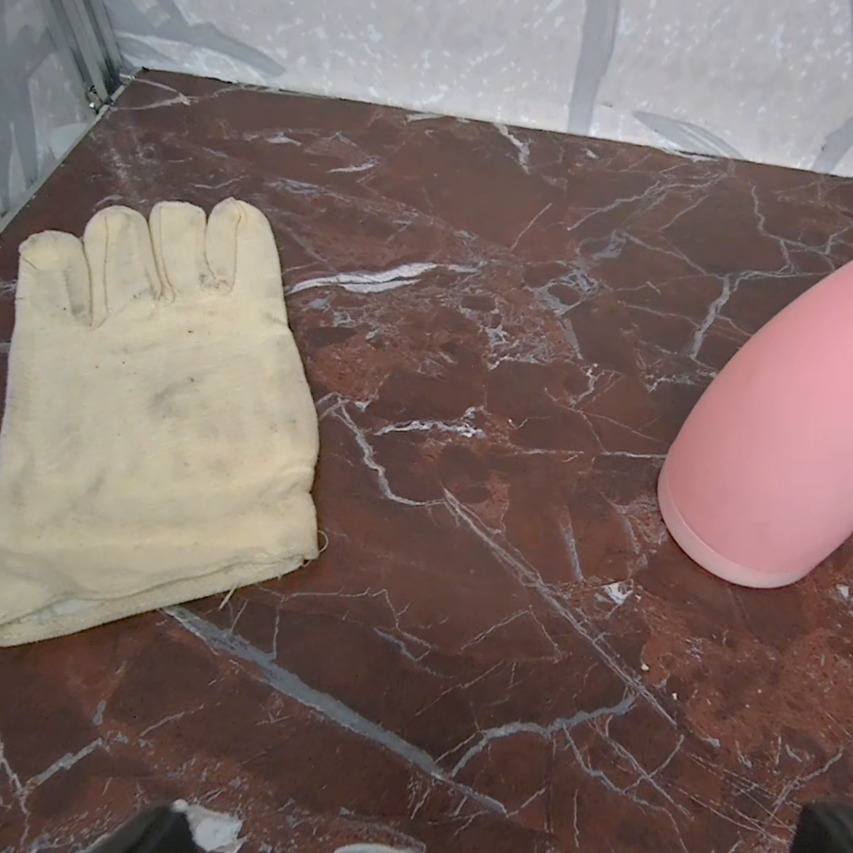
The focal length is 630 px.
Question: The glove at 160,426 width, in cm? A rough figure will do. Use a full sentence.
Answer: The glove at 160,426 measures 14 centimeters across.

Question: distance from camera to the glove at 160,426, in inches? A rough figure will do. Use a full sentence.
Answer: The glove at 160,426 sits 12 inches from the camera.

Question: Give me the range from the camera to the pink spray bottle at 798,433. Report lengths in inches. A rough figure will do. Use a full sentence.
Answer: The pink spray bottle at 798,433 sits 9 inches from the camera.

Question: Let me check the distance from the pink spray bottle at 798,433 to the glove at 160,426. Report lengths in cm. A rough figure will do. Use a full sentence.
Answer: Between the pink spray bottle at 798,433 and the glove at 160,426, the distance is 28 centimeters.

